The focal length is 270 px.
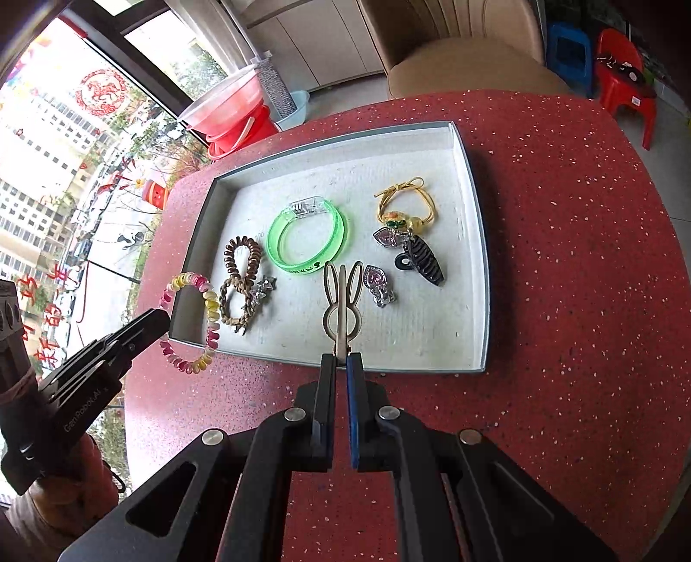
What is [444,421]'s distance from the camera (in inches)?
6.25

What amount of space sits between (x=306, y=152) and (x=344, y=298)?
0.195 metres

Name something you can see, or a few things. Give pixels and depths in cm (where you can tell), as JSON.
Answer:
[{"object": "rabbit-shaped hair clip", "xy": [342, 303], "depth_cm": 13.5}, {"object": "yellow cord charm", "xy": [404, 205]}]

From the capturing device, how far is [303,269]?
0.732 ft

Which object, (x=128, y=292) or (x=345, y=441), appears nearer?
(x=345, y=441)

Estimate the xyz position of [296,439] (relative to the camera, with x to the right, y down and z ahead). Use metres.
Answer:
(-0.013, 0.045, 0.073)

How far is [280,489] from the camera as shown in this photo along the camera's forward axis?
0.164ft

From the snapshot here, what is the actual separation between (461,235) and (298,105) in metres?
1.400

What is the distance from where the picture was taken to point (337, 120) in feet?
0.972

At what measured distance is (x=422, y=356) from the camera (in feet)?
0.581

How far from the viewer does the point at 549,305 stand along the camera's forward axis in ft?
0.493

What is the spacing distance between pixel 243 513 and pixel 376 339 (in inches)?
6.35

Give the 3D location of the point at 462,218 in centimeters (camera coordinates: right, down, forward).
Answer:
(10.1, -6.2, 19.2)

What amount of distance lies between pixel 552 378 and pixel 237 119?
3.632 ft

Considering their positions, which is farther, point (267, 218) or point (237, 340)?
point (267, 218)

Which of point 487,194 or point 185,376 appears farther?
point 185,376

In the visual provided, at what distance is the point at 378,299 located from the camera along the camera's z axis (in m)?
0.197

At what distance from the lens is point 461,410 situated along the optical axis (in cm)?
15.7
